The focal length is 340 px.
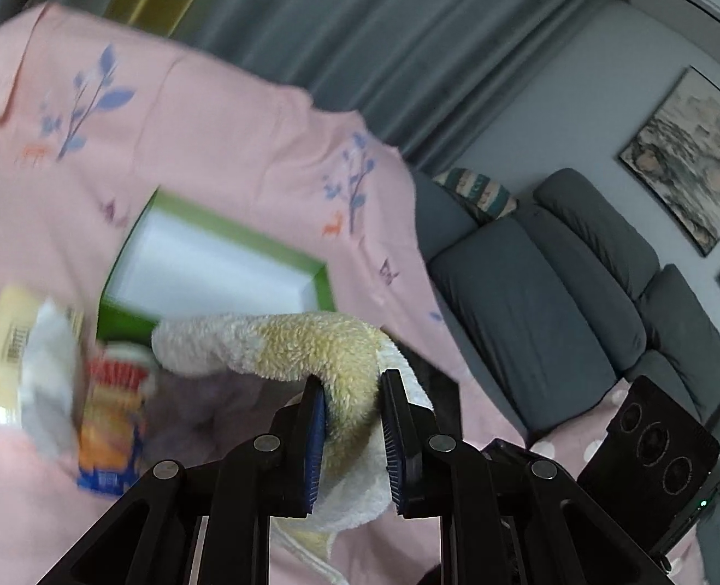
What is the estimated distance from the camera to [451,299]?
3.189 ft

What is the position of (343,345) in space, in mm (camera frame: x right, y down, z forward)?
(-6, 18, 115)

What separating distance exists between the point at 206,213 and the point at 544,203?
43.87 inches

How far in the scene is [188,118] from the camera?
0.453 metres

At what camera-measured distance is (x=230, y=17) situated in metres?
0.630

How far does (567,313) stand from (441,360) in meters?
0.503

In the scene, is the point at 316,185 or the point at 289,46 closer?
the point at 316,185

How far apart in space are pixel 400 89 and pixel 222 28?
693 millimetres

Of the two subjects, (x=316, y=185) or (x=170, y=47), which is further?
(x=316, y=185)

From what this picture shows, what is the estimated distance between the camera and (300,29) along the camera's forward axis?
29.53 inches

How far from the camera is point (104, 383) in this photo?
0.214 meters

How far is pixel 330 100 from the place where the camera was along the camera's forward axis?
101.3cm

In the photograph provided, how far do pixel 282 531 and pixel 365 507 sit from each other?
58 mm

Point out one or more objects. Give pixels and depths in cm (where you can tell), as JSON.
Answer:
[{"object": "grey sofa", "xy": [550, 301], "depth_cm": 89.4}, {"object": "pink tablecloth", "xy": [228, 137], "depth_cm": 51.7}, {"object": "blurred orange-and-blue packet", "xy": [110, 432], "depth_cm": 17.1}, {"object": "open green box", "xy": [217, 269], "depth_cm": 42.7}, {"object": "purple-grey cloth", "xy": [206, 411]}, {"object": "yellow tissue box", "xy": [9, 350]}]

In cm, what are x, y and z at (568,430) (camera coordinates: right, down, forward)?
(54.6, 36.0, 70.3)

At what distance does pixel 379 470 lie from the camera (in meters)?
0.109

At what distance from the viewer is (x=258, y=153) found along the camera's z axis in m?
0.566

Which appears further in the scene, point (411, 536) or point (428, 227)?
point (428, 227)
